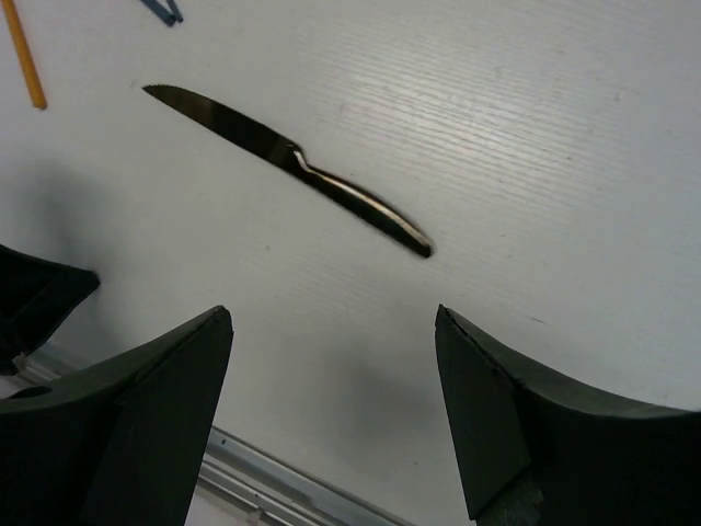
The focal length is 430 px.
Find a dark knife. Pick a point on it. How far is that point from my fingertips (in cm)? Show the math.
Where the fingertips would meet: at (332, 317), depth ≈ 14.9 cm
Dark knife: at (297, 167), depth ≈ 26.9 cm
Ahead = object depth - fingertip depth = 26.9 - 14.9 = 12.0 cm
Right of the fingertips ≈ -2.7 cm
Down from the fingertips ≈ -8.1 cm
Straight-line distance = √(ahead² + right² + down²) = √(12.0² + (-2.7)² + (-8.1)²) = 14.7 cm
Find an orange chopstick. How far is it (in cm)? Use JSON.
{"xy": [24, 57], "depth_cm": 30.0}
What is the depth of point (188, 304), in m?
0.30
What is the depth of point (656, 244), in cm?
23.1
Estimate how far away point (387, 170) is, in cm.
25.8
